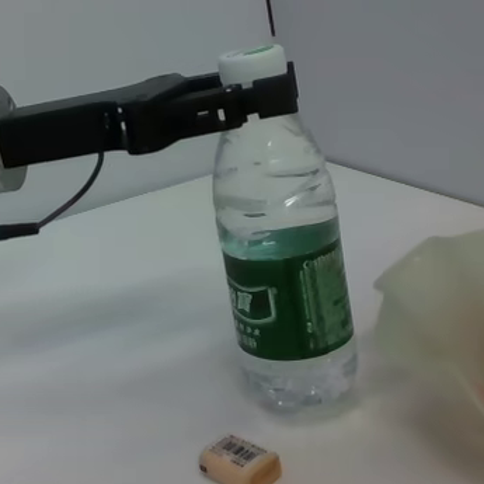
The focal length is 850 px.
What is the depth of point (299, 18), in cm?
83.4
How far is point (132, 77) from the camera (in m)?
0.856
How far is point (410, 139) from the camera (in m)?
0.722
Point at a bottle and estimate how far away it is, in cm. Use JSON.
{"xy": [282, 268], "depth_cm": 40.3}
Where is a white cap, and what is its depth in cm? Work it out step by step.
Position in the image: (251, 62)
Opposite edges: (219, 73), (285, 59)
Size in pixels = sqrt((285 - 219)**2 + (73 - 59)**2) = 67 px
Physical size ~ 3.1 cm
Depth = focal length * physical size / size in pixels = 850 * 3.1 / 67 = 39.3 cm
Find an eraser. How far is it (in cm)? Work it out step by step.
Position in the image: (240, 465)
Opposite edges: (207, 448), (274, 482)
Size in pixels = sqrt((274 - 207)**2 + (482 - 448)**2) = 75 px
Physical size ~ 3.3 cm
Depth = focal length * physical size / size in pixels = 850 * 3.3 / 75 = 37.4 cm
